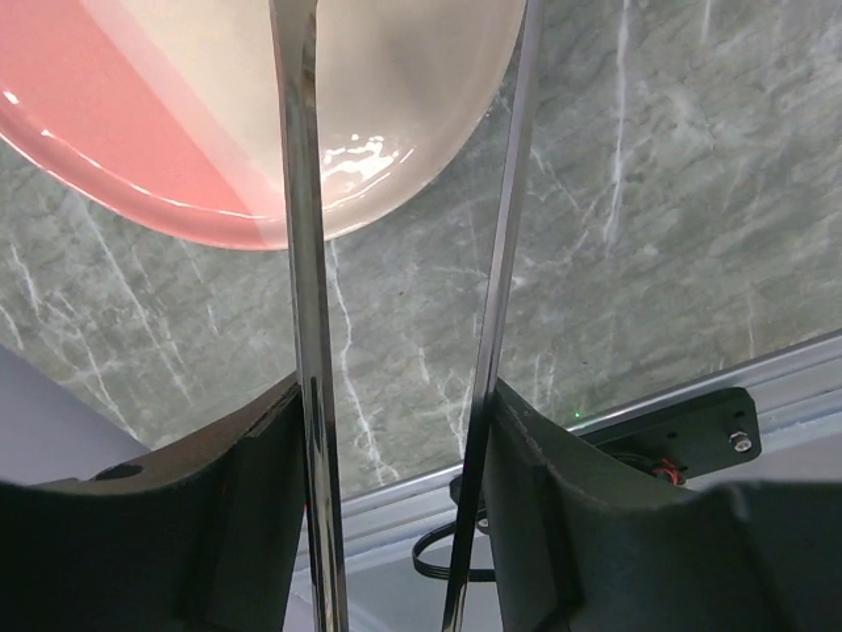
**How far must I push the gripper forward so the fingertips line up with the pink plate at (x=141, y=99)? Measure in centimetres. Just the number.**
10.2

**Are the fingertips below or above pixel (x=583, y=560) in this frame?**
above

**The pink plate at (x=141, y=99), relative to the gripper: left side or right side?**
left

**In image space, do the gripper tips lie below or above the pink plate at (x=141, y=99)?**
below

